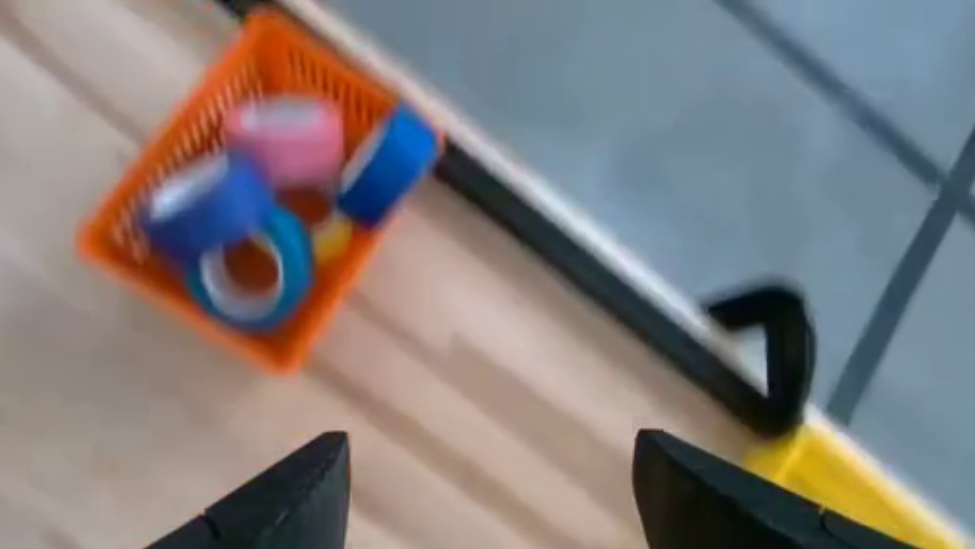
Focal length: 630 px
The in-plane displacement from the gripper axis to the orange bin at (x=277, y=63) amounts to 9.8 cm left and 8.0 cm up.
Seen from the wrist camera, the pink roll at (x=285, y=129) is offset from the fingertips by 8.8 cm left.
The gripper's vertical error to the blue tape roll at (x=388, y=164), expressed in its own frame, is 3.3 cm up.
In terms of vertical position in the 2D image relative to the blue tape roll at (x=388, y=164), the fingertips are further down.
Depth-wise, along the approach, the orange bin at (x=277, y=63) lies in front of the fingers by 26.6 cm.
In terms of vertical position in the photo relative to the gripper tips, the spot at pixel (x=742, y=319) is further up.
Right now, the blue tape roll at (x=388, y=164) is 20.9 cm from the gripper tips.
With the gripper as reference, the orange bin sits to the left.
